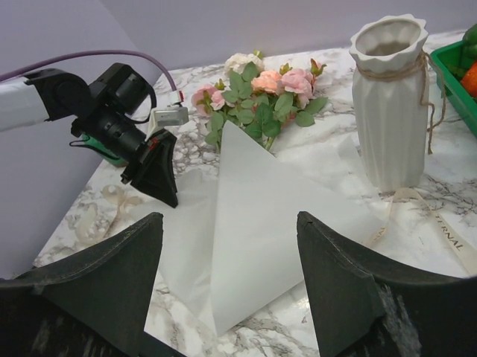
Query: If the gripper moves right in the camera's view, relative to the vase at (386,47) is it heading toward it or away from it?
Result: Toward it
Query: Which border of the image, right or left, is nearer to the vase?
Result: Right
